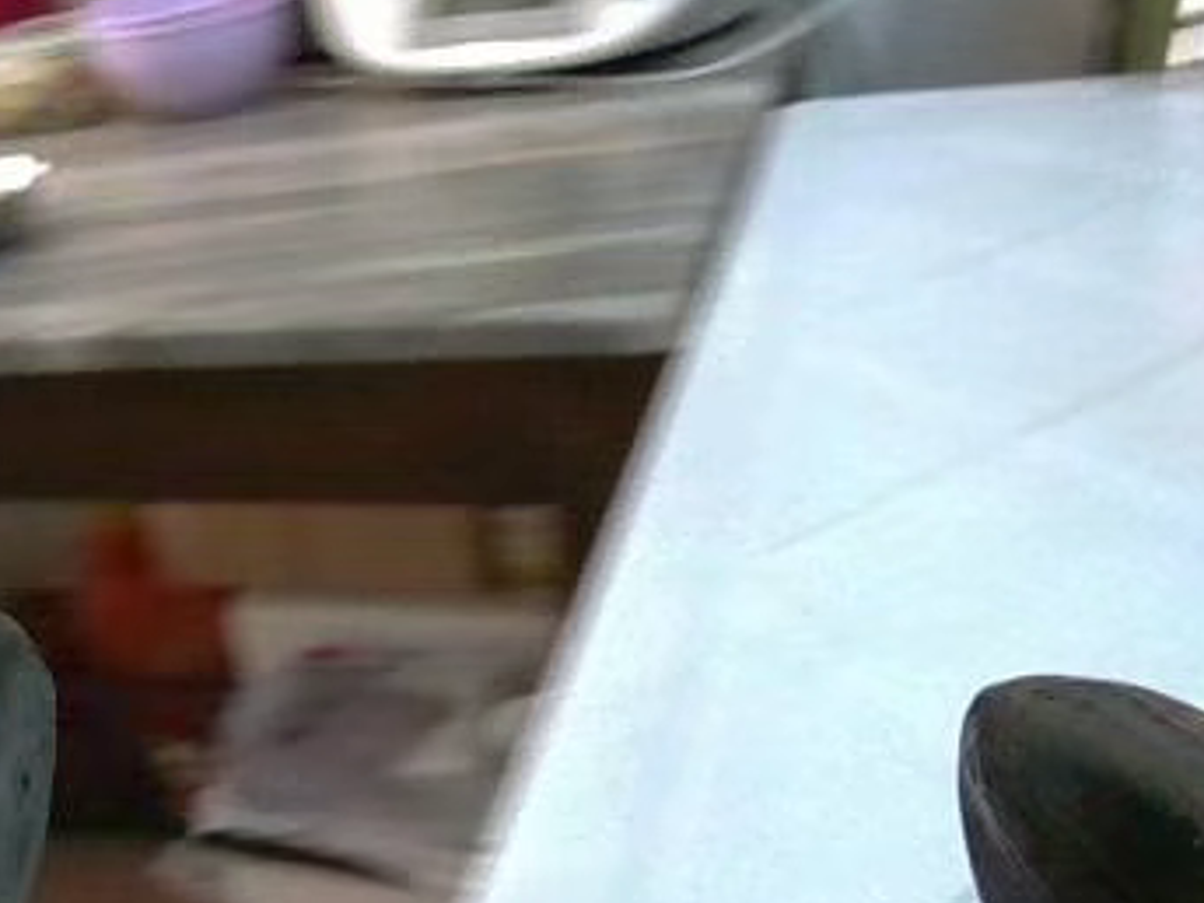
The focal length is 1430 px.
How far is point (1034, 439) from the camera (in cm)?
38.3
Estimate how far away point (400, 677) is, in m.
1.11
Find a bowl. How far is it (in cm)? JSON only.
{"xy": [194, 40], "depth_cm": 90.4}
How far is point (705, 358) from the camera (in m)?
0.47
